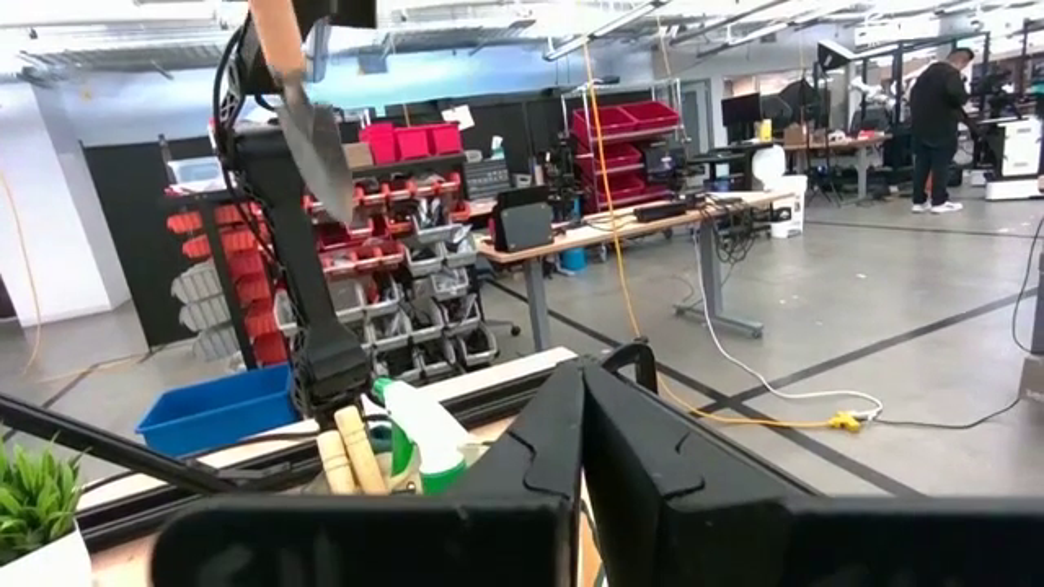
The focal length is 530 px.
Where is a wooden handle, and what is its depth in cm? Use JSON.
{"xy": [287, 46], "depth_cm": 24.4}
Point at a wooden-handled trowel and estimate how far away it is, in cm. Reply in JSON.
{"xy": [310, 131], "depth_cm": 26.0}
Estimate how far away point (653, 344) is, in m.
3.10
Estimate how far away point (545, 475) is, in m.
0.06
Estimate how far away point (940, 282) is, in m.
3.32
